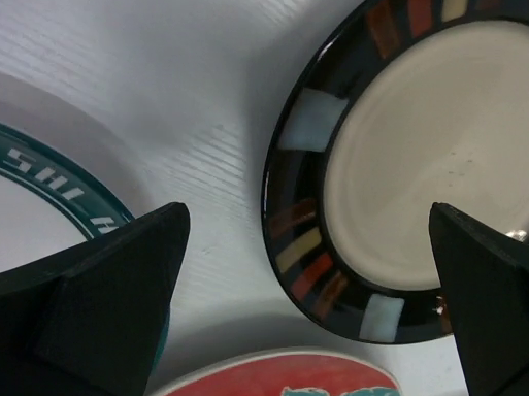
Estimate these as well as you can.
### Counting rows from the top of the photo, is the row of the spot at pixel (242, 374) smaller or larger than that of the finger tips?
larger

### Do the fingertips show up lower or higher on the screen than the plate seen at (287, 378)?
higher

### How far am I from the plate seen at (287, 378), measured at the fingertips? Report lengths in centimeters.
14.6

